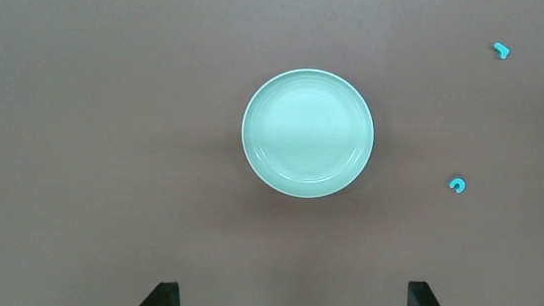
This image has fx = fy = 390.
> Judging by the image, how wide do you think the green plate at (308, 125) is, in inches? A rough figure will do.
About 8 inches, judging by the image.
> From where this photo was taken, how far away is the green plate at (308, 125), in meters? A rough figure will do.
The depth is 0.59 meters.
